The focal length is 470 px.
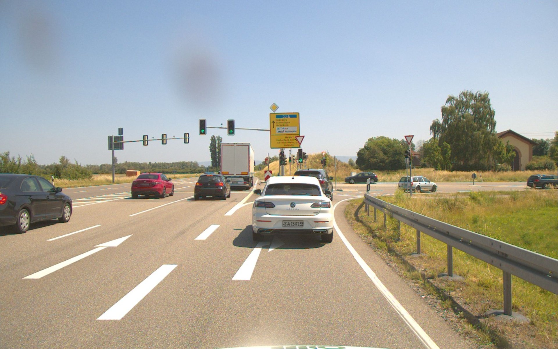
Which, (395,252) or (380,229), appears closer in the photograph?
(395,252)

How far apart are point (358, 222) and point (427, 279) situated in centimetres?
766

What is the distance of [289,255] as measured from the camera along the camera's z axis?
885cm

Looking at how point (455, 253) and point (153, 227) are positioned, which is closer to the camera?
point (455, 253)

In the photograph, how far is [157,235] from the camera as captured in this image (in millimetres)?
11535

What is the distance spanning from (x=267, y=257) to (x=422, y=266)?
2.73 metres

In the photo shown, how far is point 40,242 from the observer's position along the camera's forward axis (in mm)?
10413

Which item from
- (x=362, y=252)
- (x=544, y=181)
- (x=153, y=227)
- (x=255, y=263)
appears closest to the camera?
(x=255, y=263)

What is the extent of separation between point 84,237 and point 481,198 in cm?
3075

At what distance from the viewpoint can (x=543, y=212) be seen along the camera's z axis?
1288 inches

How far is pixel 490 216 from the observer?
30791 mm

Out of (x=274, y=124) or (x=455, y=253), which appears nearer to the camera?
(x=455, y=253)

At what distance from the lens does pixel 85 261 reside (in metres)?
8.06

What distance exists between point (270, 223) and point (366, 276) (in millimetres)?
2978

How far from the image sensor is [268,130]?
1628 inches

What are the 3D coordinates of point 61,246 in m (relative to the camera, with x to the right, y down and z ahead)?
(-4.67, 1.51, 9.89)

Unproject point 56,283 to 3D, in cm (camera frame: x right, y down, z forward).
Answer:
(-314, 148, 650)

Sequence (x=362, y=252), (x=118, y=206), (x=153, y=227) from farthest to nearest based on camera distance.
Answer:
(x=118, y=206), (x=153, y=227), (x=362, y=252)

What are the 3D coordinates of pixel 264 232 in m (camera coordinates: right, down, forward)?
(-0.41, 1.20, 9.69)

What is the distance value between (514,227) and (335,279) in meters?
23.0

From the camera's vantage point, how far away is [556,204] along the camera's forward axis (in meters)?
36.7

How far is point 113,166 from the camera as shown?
62.9m

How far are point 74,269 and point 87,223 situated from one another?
738 centimetres
